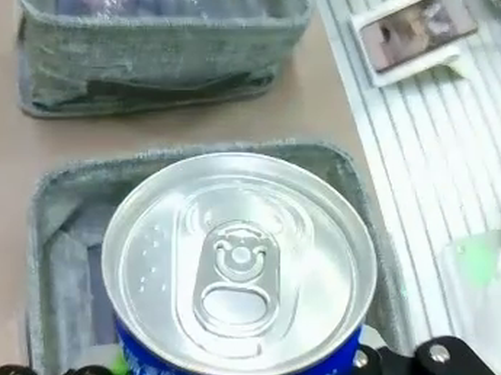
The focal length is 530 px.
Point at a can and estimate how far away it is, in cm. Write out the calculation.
Pixel: (240, 262)
Edges: (123, 350), (374, 272)
Size in pixels = sqrt((374 - 123)^2 + (350 - 272)^2) = 263 px
Physical size: about 5.1 cm
Depth = focal length * physical size / size in pixels = 530 * 5.1 / 263 = 10.3 cm
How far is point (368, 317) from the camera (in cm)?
35.0
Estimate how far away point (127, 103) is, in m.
0.415
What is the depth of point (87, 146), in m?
0.416
